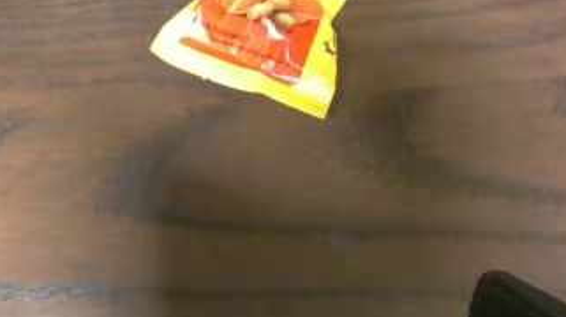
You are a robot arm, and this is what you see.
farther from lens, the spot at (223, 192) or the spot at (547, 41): the spot at (547, 41)
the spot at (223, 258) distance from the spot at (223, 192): 2 cm
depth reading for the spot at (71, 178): 20 cm
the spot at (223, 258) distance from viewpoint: 20 cm
